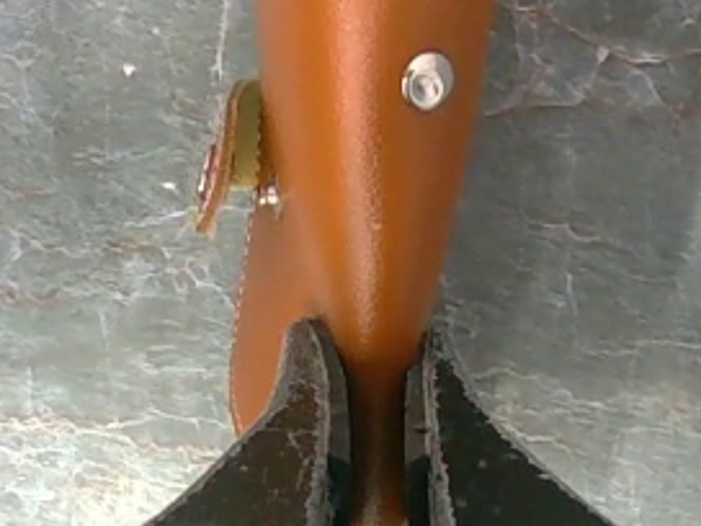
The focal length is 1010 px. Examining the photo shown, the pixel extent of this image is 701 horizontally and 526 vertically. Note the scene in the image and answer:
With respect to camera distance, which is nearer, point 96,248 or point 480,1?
point 480,1

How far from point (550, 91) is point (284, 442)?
0.094 metres

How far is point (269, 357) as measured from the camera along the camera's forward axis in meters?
0.161

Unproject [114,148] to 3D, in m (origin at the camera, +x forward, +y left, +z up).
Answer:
(0.219, 0.050, 0.025)

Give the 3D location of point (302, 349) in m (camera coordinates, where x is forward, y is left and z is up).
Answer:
(0.129, 0.006, -0.011)

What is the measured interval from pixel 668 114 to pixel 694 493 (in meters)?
0.065

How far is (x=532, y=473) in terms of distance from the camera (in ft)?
0.296

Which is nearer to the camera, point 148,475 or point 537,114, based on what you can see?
point 537,114

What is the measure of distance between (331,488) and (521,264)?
9.9cm

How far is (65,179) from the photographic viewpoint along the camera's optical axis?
0.747 ft

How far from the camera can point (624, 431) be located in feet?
0.578

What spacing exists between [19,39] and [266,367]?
109 millimetres

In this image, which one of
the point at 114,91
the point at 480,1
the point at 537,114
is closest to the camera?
the point at 480,1

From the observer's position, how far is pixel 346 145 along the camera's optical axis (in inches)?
4.57

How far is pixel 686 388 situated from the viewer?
17.0cm

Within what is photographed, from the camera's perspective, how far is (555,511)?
8.1cm

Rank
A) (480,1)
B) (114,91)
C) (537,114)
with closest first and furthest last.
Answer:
(480,1) < (537,114) < (114,91)

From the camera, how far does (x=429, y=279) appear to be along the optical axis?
0.123 metres

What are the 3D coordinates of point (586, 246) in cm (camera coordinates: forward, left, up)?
(17.3, -4.1, 0.3)

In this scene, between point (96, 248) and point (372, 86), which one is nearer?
point (372, 86)

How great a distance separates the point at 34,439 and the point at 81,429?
16mm

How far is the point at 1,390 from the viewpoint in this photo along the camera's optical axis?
0.252 m

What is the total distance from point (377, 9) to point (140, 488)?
0.158 meters
